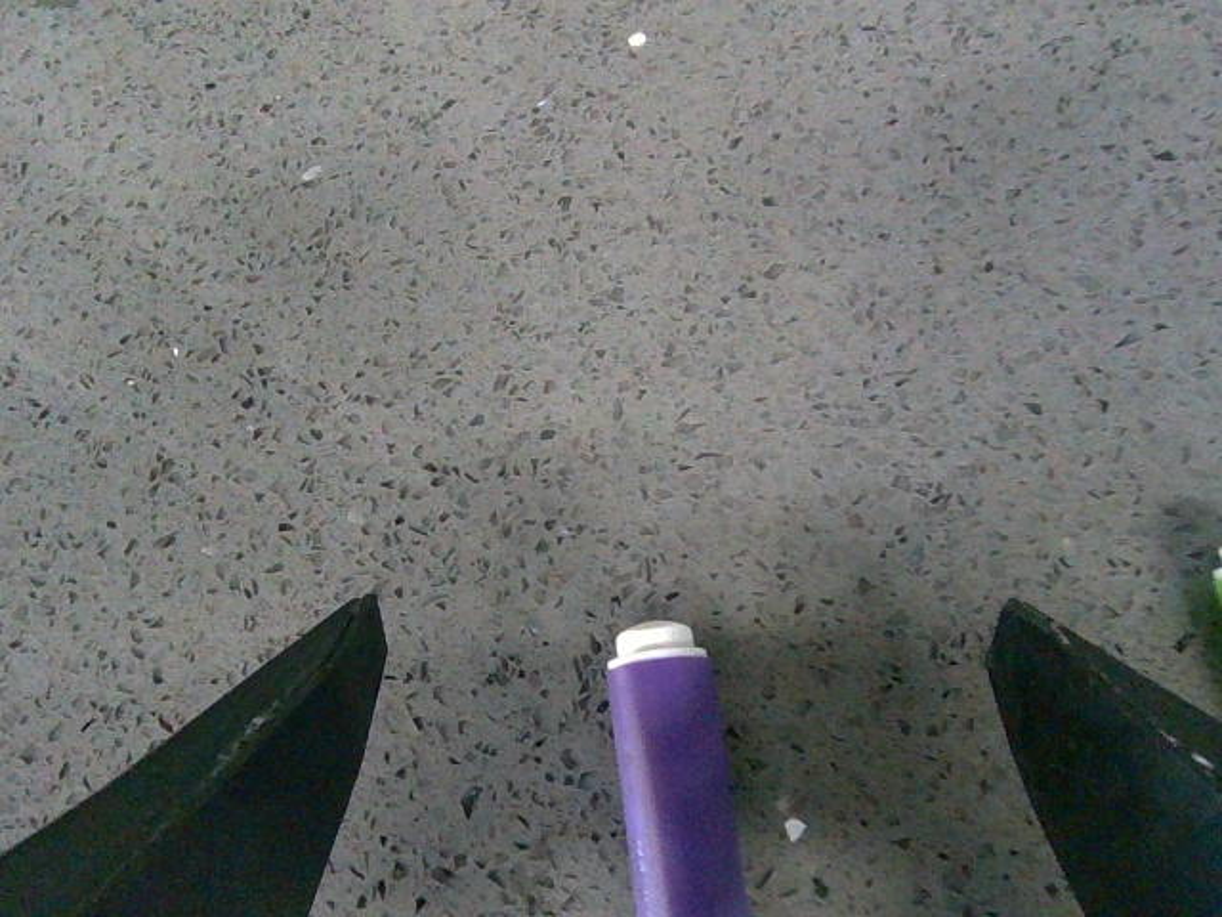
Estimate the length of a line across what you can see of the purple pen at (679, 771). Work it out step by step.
Real size ≈ 1.5 cm
Edge pixels: (621, 780), (728, 765)
Apparent size = √((728 - 621)² + (780 - 765)²) = 108 px
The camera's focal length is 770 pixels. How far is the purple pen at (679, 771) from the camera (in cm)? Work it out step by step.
Distance = focal length × real size / apparent size = 770 × 1.5 / 108 = 10.7 cm
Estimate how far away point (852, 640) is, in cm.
11.9
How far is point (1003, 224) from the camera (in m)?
0.143
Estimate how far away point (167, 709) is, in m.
0.127
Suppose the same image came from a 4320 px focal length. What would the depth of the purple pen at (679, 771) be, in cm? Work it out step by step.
Distance = focal length × real size / apparent size = 4320 × 1.5 / 108 = 60.0 cm
